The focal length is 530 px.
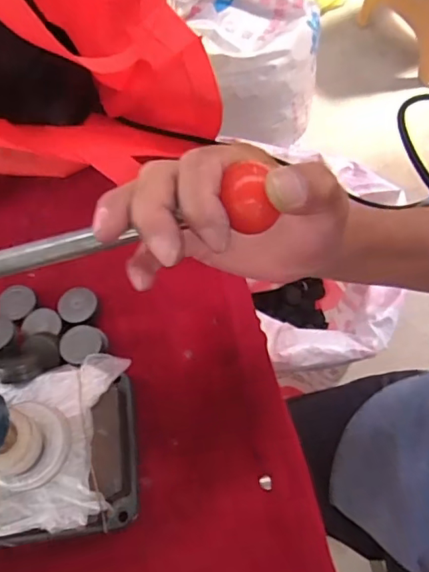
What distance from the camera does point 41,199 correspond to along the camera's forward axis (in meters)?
0.517

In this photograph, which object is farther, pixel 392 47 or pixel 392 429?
pixel 392 47

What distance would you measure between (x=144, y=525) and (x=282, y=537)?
0.099 meters

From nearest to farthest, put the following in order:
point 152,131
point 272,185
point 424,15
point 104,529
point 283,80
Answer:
point 272,185 < point 104,529 < point 152,131 < point 283,80 < point 424,15

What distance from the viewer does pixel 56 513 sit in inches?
14.14

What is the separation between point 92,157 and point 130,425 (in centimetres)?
21.5

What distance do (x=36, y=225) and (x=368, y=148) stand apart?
3.457 ft

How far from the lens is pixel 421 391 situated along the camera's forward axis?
565 mm

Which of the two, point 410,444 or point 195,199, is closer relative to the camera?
point 195,199

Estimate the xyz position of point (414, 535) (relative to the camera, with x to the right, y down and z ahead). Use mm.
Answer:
(181, 225, 474)

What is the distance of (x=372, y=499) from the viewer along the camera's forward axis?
0.521m

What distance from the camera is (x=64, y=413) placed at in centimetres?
38.9

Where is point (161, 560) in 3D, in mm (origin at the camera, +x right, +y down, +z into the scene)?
(-37, 192, 372)

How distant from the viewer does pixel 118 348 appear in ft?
1.450

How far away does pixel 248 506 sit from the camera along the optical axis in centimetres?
37.8

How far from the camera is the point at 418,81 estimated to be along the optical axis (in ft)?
4.833

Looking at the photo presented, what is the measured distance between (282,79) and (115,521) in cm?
89.5

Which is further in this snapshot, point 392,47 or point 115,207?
point 392,47

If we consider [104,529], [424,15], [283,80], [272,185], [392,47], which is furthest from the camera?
[392,47]

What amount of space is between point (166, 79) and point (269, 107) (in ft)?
2.232

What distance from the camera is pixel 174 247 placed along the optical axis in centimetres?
24.9

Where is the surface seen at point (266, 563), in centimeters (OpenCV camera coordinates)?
(3.6, 19.0, 36.3)

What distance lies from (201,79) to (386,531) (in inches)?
17.55
